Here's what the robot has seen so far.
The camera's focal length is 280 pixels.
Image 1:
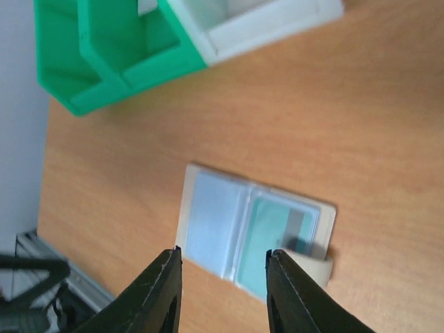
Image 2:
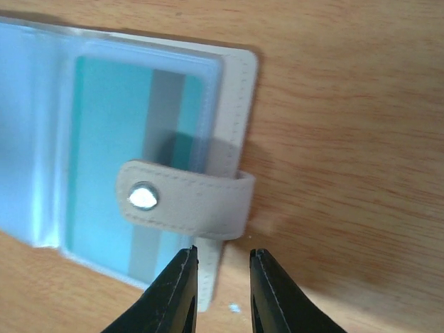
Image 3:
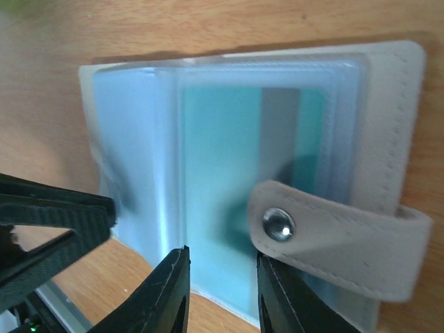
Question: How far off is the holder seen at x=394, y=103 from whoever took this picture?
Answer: The distance between the lens and the holder seen at x=394, y=103 is 3 in.

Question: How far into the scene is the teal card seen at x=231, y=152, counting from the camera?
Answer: The image puts the teal card seen at x=231, y=152 at a depth of 4 in.

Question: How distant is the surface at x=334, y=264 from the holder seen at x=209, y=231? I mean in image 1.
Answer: The 3D distance between the holder seen at x=209, y=231 and the surface at x=334, y=264 comes to 5 in.

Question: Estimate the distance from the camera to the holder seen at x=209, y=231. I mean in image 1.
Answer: The image puts the holder seen at x=209, y=231 at a depth of 11 in.

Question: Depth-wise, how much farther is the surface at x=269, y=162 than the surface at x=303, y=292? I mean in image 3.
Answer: The range offset of the surface at x=269, y=162 beyond the surface at x=303, y=292 is 1 in.

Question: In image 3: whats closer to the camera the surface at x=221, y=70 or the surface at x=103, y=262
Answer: In the comparison between the surface at x=221, y=70 and the surface at x=103, y=262, the closer to the camera is the surface at x=221, y=70.

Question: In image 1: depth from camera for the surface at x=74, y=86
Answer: The distance between the lens and the surface at x=74, y=86 is 15 in.

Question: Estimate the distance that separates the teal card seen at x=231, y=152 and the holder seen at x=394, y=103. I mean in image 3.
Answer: The real-world distance between the teal card seen at x=231, y=152 and the holder seen at x=394, y=103 is approximately 2 in.

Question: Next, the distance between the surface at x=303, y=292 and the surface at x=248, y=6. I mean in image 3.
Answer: distance from the surface at x=303, y=292 to the surface at x=248, y=6 is roughly 3 in

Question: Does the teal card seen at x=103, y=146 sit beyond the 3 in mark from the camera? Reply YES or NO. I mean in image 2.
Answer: YES

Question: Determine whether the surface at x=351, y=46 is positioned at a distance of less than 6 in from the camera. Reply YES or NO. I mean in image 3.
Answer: YES

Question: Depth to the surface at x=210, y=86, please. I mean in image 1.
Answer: As far as I can tell, the surface at x=210, y=86 is 12 in from the camera.

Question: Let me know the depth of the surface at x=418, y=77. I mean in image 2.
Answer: The surface at x=418, y=77 sits 3 in from the camera.

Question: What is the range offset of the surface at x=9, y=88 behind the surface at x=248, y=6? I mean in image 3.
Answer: The difference in camera distance, the surface at x=9, y=88 minus the surface at x=248, y=6, is 7 in.

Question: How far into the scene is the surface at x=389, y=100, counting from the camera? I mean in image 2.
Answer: Relative to the camera, the surface at x=389, y=100 sits at a depth of 3 in.

